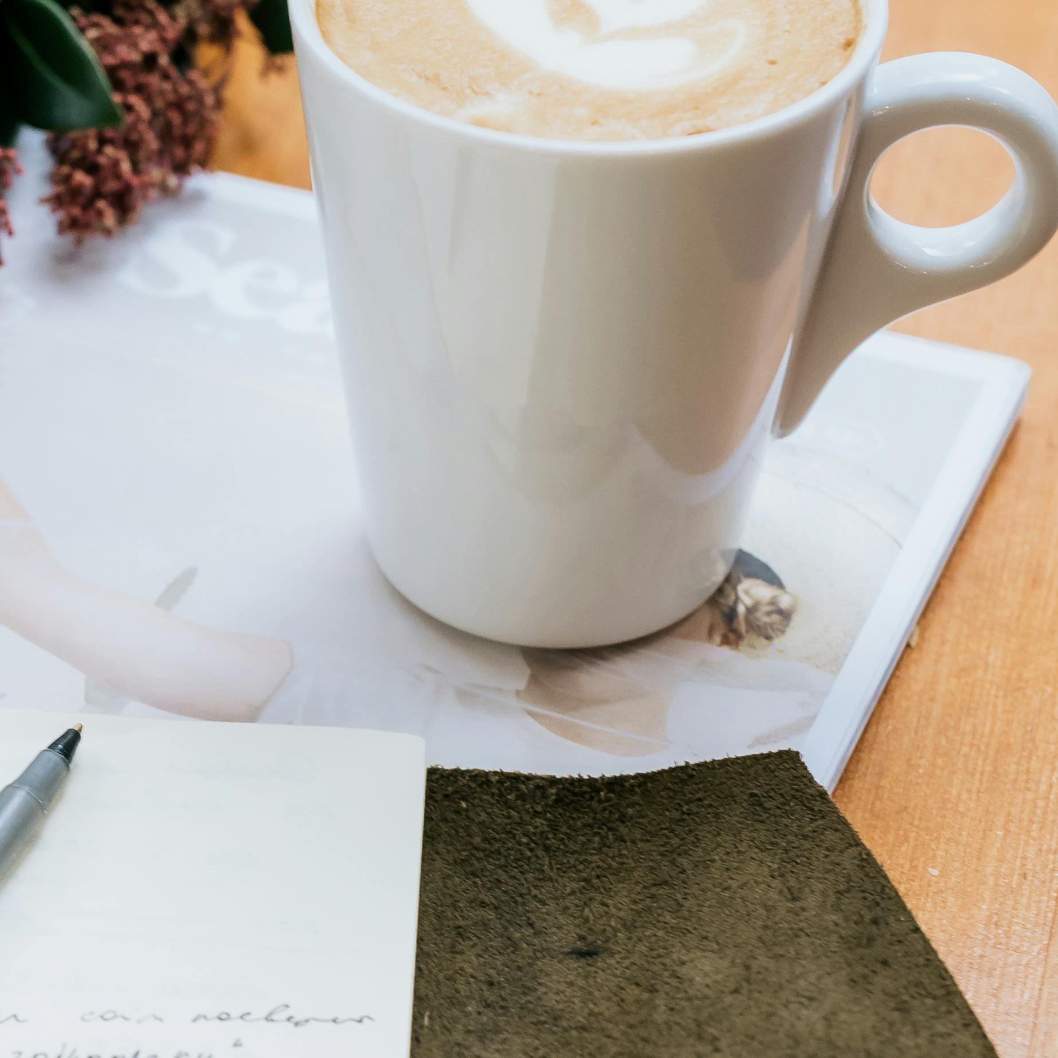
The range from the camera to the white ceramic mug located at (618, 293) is 18.9 inches.
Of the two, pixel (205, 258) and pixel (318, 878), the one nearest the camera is pixel (318, 878).
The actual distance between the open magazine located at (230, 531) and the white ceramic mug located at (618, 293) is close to 4.0 inches.
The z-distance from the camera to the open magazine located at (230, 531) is 22.1 inches.
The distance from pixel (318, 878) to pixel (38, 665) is 2.7 inches.
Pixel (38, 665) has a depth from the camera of 21.0 inches.
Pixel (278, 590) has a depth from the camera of 21.6 inches.
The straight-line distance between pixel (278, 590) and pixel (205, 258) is 3.7 inches.
